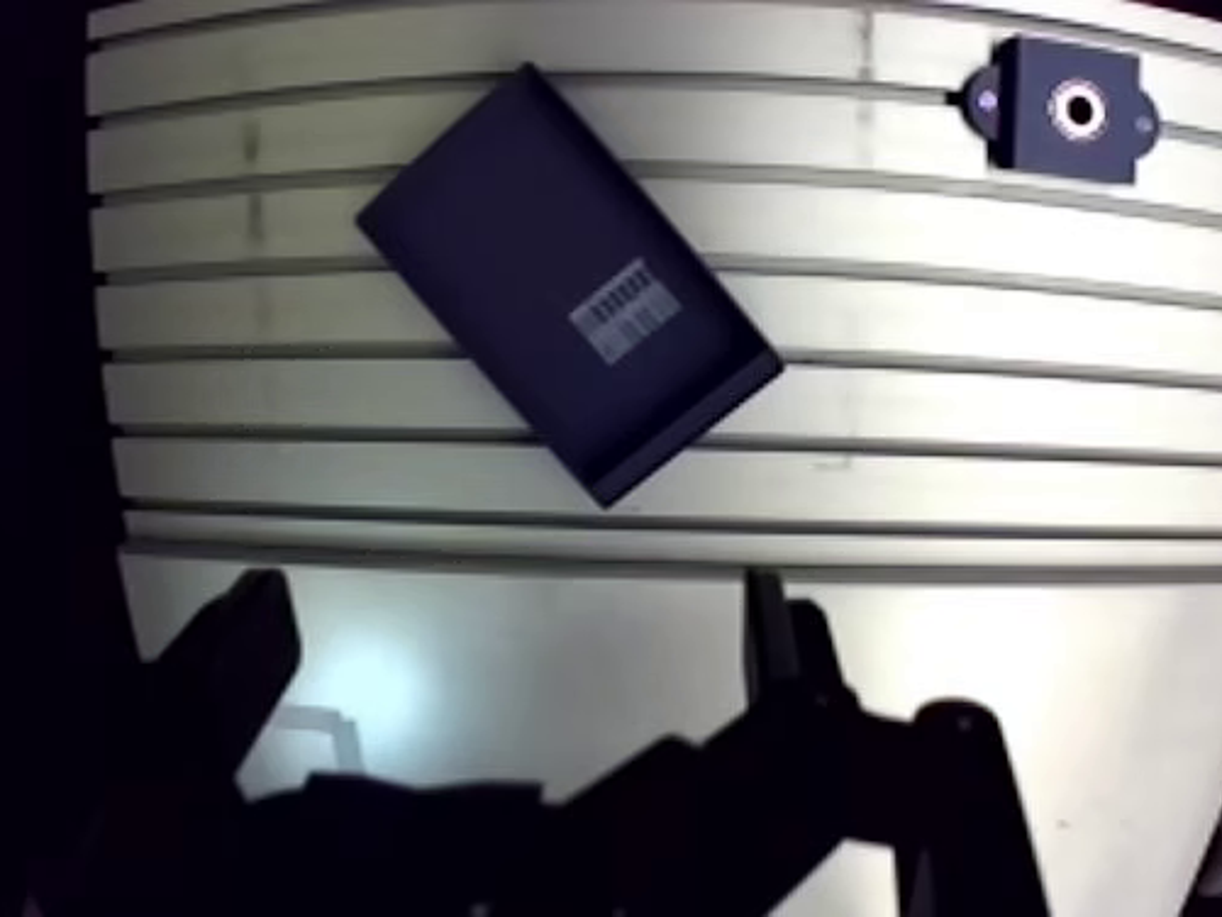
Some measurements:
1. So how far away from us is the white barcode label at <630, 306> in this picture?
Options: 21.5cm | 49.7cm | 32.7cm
49.7cm
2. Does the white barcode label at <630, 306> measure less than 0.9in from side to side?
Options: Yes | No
No
